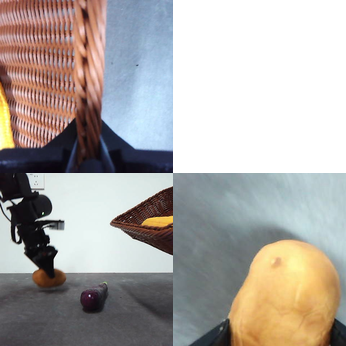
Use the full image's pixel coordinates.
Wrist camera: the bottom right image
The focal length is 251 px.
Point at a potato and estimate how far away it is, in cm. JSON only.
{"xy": [284, 320], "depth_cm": 11.0}
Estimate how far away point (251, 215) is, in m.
0.19
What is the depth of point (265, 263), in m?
0.12
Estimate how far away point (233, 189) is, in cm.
18.9
